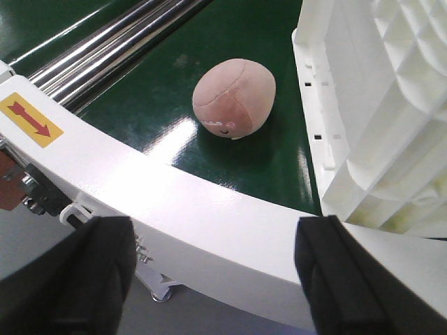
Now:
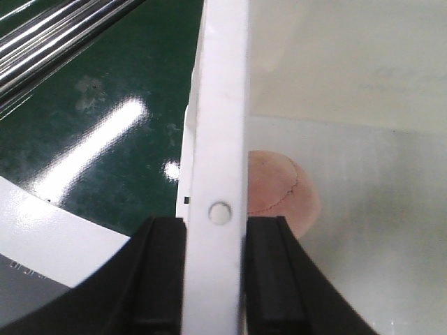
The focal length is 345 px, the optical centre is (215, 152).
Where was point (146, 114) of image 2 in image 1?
hidden
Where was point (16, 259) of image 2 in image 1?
[137, 218]
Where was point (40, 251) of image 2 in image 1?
[161, 210]
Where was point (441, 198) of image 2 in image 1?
out of view
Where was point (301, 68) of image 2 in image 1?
out of view
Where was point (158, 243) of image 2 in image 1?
on the gripper
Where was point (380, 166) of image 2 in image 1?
out of view
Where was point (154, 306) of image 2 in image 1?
on the gripper
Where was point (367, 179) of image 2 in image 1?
out of view
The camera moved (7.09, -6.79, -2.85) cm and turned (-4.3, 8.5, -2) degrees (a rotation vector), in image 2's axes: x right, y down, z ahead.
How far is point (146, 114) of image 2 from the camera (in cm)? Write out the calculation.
Match in image 1: hidden, so can't triangulate
Depth by eye ≈ 45.9 cm
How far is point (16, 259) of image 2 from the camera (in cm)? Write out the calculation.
Match in image 1: (137, 218)
Lens distortion: small
With the camera's turn undone = (137, 218) rotated by (4.3, -8.5, 2) degrees = (80, 190)
Parallax in y = 190 − 259 = -69 px
Pixels from centre = 190 − 152 = 38 px
Depth = (focal length × move down − pixels from centre × move ahead) / parallax = (345 × (-6.79) − 38 × (-2.85)) / (-69) = (-2342.55 − (-108.3)) / (-69) = -2234.25 / (-69) = 32.4 cm
